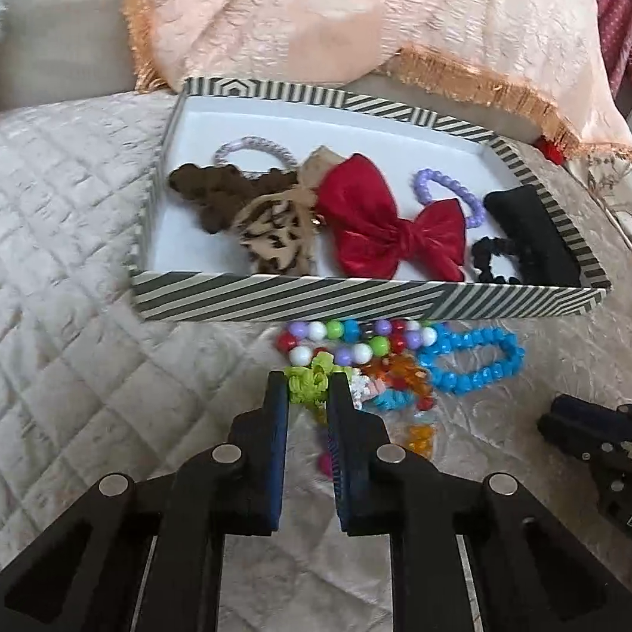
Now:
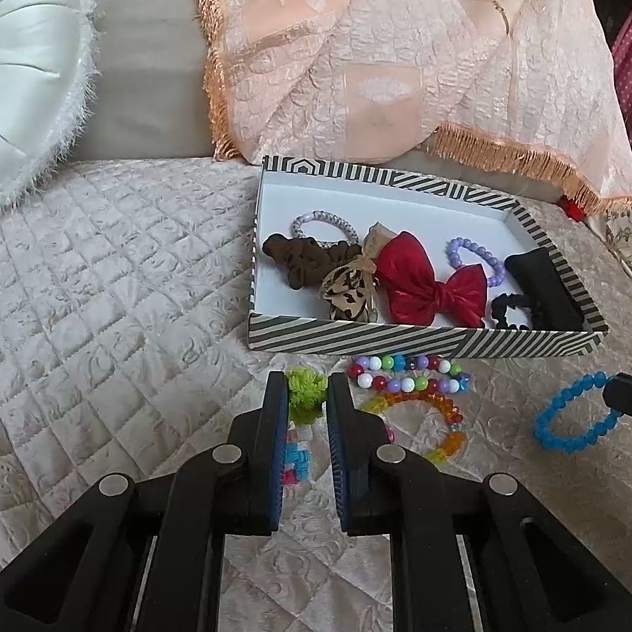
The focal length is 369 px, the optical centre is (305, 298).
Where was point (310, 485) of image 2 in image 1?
hidden
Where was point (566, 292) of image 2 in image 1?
[559, 238]
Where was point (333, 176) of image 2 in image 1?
[272, 99]
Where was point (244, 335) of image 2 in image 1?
[134, 300]
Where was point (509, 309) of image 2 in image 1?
[494, 256]
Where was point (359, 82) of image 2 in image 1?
out of view
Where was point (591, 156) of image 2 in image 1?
[574, 95]
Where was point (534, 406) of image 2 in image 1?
[528, 385]
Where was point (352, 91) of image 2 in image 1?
[298, 6]
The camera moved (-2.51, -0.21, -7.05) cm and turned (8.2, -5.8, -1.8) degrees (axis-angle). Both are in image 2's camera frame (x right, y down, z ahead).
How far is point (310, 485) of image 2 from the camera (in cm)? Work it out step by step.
In image 1: hidden, so can't triangulate
Estimated depth ~ 18.2 cm
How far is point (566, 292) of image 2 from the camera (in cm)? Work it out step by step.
In image 1: (559, 238)
Lens distortion: too large to triangulate
Estimated depth ~ 30.1 cm
